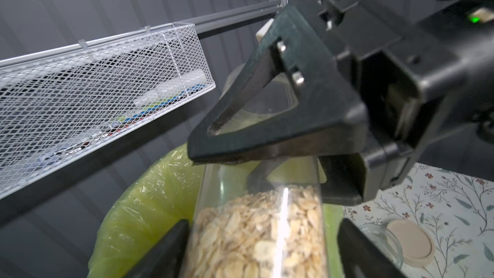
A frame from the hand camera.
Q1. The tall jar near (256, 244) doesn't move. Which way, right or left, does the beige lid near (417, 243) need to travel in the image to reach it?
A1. left

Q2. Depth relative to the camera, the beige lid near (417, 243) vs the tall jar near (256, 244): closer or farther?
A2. farther

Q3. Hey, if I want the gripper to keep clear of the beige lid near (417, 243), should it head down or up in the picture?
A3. up

